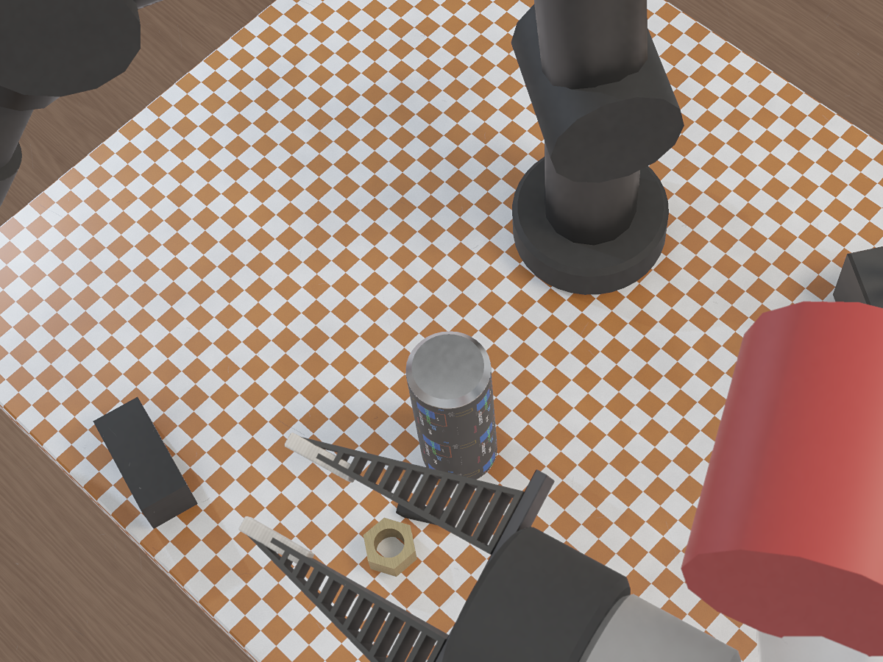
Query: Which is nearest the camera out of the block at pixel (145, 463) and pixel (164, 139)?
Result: block at pixel (145, 463)
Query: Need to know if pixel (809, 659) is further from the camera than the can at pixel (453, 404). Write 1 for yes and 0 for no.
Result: 0
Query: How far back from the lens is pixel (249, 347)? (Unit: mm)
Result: 1081
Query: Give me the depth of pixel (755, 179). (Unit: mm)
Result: 1119
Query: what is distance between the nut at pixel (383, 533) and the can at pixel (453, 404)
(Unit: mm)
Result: 138
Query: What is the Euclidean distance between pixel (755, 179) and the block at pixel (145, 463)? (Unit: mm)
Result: 497
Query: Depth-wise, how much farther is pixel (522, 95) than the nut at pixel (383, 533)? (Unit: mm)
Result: 173
